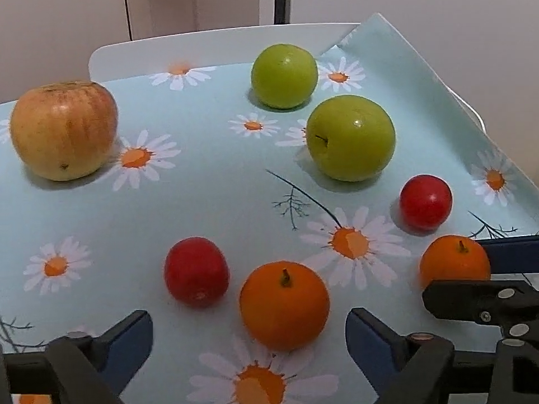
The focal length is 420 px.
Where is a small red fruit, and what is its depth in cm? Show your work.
Pixel: (195, 273)
Opposite edges: (180, 241), (211, 304)
Span in pixels = sqrt((211 - 180)^2 + (304 - 241)^2) = 70 px
Actual span: about 3.3 cm
Depth = focal length * actual span / span in pixels = 420 * 3.3 / 70 = 19.8 cm
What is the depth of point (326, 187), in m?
0.26
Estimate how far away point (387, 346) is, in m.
0.10
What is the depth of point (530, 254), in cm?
17.1
